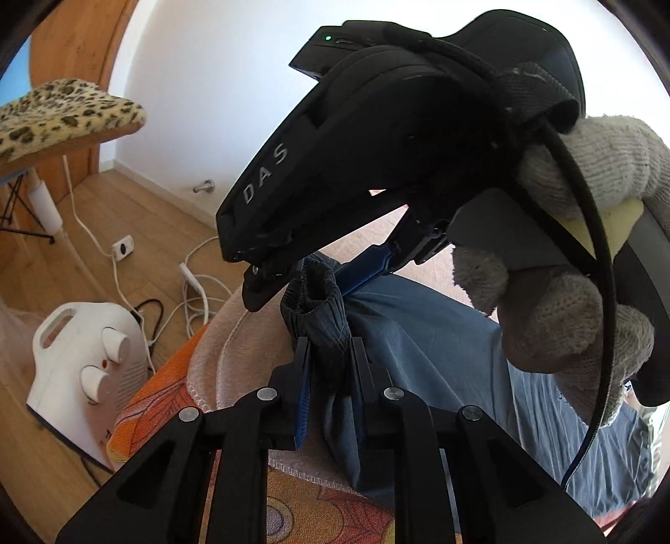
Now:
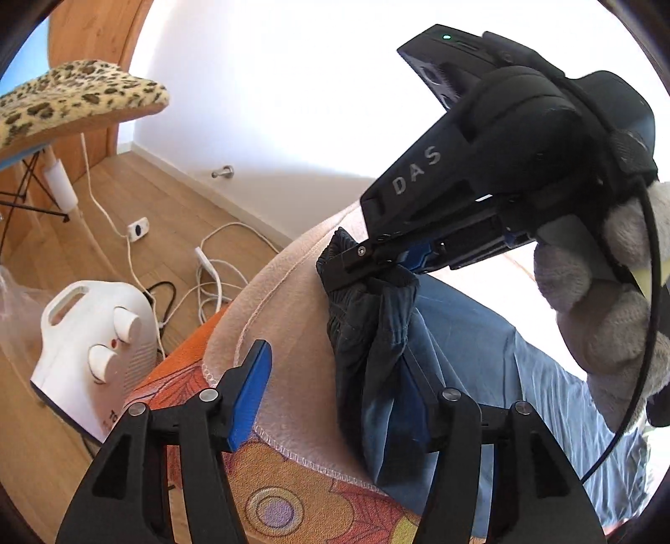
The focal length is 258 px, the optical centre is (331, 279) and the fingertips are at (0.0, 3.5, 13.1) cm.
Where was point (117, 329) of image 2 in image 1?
[107, 349]
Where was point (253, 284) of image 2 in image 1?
[232, 300]
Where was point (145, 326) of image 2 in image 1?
[134, 345]
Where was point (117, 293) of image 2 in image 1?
[105, 313]
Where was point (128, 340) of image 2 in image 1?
[118, 360]
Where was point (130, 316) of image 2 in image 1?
[119, 336]
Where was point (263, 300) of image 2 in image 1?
[242, 315]
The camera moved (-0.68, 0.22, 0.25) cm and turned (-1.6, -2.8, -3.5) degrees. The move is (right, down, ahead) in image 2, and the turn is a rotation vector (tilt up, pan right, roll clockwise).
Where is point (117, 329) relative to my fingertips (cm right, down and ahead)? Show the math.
In image 1: (107, 349)
Lens distortion: too large to triangulate
Estimated depth ≈ 19.4 cm
Right of the camera ≈ -22.1 cm
Down from the camera ≈ 5.2 cm
From the fingertips = (right, down, depth) - fingertips = (-22.1, 5.2, 19.4) - (0.0, 3.5, 13.1) = (-22.1, 1.7, 6.3) cm
If I closed now, would that point be between the fingertips? no
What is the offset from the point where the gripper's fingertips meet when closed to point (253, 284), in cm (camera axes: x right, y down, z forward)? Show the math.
In image 1: (232, 300)
Lens distortion: small
Without the rotation = (232, 300) rotated by (1.6, 2.8, 3.5) degrees = (245, 287)
Shift in x = 245 - 253 = -8 px, too small to triangulate
Estimated depth ≈ 14.5 cm
Right of the camera = (x - centre x) * depth / focal length = (253 - 331) * 14.5 / 258 = -4.4 cm
Down from the camera = (y - centre y) * depth / focal length = (284 - 279) * 14.5 / 258 = 0.3 cm
From the fingertips = (right, down, depth) - fingertips = (-4.4, 0.3, 14.5) - (0.0, 3.5, 13.1) = (-4.4, -3.2, 1.4) cm
If I closed now, would that point be between the fingertips? no
